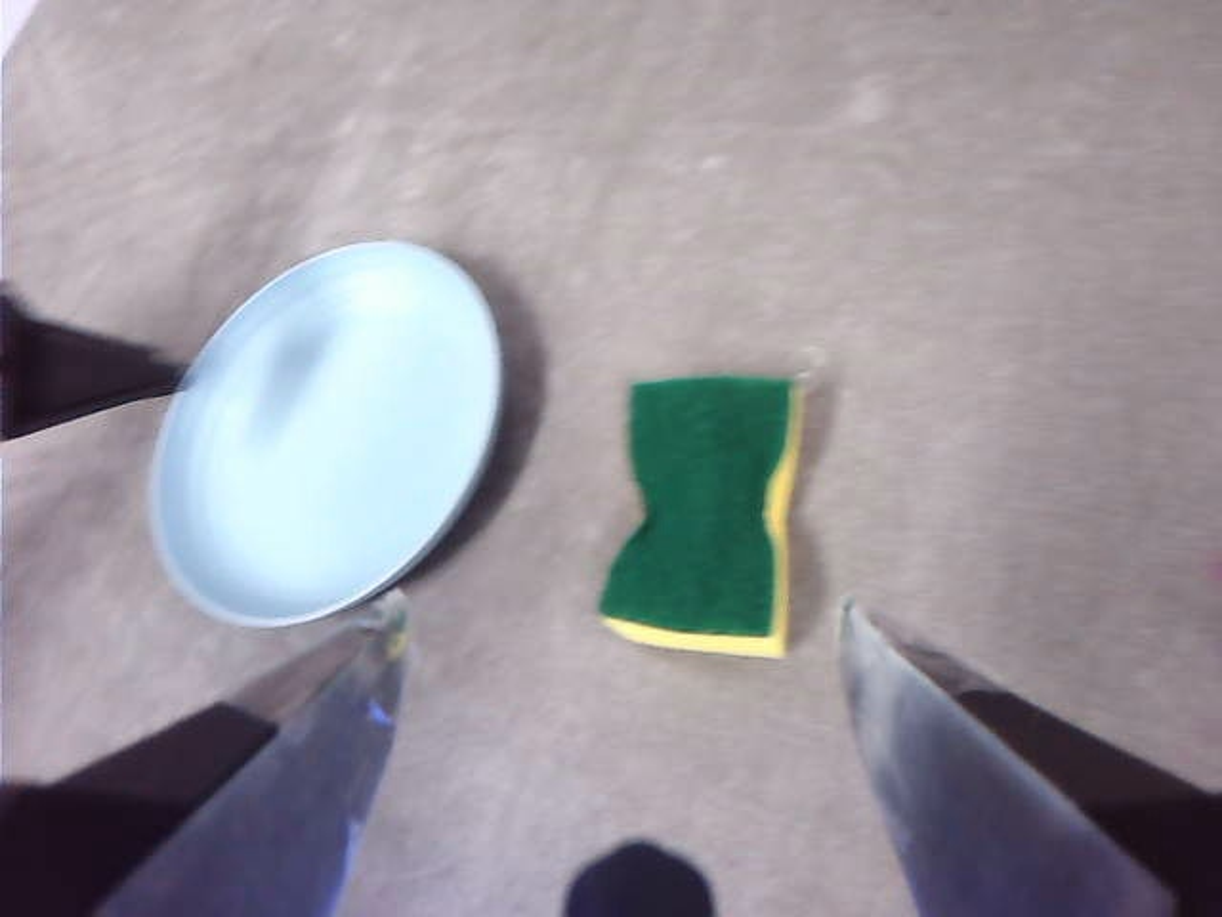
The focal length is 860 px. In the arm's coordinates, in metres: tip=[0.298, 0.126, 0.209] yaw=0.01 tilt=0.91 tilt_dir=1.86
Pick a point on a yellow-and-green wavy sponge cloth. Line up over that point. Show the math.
Yellow-and-green wavy sponge cloth: at (705, 511)
Where the gripper would land: (814, 788)
Error right in the image ≈ -0.024 m
Error up in the image ≈ 0.091 m
Image right, in the arm's axes = (cos(yaw), sin(yaw)) = (cos(0.01), sin(0.01)) = (1.000, 0.010)
Image up, in the arm's axes = (-sin(yaw), cos(yaw)) = (-0.010, 1.000)
Move = error right × image right + error up × image up = -0.024 × (1.000, 0.010) + 0.091 × (-0.010, 1.000) = (-0.025, 0.091) m
Target = tip + move = (0.298, 0.126) + (-0.025, 0.091) = (0.273, 0.217) m
Length of the move = √((-0.025)² + 0.091²) = 0.094 m
Lined up already (within 0.02 m)? 0.094 ≥ 0.02, so no
